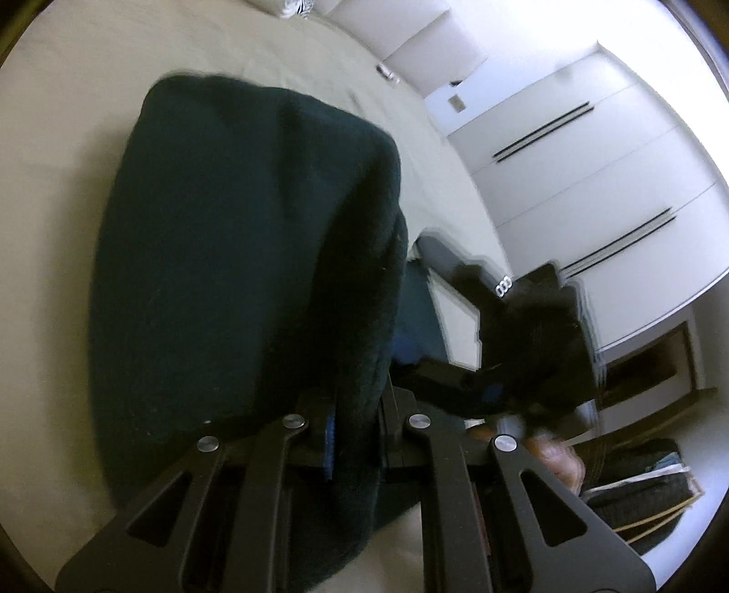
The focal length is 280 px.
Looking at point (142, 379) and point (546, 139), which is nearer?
point (142, 379)

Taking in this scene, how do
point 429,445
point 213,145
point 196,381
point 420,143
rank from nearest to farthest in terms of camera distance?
point 429,445, point 196,381, point 213,145, point 420,143

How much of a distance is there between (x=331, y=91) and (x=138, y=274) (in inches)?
21.45

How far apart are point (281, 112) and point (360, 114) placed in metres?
0.455

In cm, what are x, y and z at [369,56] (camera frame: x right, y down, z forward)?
(6.7, -125.5, 110.9)

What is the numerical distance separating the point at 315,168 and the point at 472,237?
691 mm

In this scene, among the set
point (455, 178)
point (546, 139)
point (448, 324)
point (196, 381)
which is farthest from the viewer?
point (546, 139)

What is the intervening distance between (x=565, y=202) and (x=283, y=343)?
213.1cm

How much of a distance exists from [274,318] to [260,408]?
0.041m

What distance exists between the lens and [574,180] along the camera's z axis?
1.438 meters

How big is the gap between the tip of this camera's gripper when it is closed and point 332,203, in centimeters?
8.2

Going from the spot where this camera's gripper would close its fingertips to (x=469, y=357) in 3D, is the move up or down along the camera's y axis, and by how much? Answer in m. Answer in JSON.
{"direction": "down", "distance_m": 0.059}

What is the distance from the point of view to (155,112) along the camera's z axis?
0.098m

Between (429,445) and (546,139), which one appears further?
(546,139)

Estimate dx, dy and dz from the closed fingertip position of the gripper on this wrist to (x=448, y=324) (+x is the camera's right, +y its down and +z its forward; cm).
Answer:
(12.2, 0.8, 23.0)

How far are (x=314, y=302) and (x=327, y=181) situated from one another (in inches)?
2.53

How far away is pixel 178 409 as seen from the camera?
86 mm

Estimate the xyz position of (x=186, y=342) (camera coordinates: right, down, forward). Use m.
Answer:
(-0.068, 0.020, 0.096)

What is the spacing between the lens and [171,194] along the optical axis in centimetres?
10.1

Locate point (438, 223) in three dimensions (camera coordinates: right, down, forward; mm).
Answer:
(163, -137, 538)

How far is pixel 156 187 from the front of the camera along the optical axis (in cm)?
9.6

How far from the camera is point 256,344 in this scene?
0.115 m

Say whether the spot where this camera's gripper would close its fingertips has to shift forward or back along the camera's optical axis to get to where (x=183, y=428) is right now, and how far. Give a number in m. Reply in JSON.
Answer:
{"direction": "back", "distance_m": 0.047}

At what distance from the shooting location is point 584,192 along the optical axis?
1385mm

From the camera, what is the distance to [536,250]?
1.642 metres

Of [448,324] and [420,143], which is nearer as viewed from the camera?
[448,324]

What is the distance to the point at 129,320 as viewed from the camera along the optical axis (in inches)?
3.16
